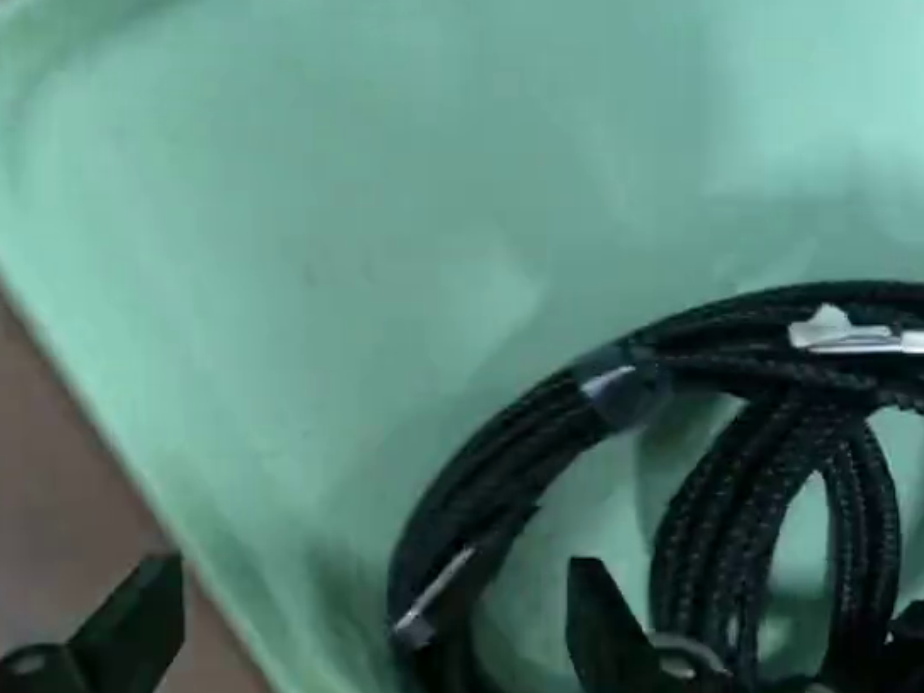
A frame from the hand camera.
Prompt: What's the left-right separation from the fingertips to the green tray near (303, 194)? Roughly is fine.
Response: 2cm to the left

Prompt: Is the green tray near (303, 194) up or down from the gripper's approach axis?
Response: up

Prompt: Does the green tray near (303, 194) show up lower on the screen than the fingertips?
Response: no

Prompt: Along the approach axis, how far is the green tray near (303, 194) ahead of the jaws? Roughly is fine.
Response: 2cm

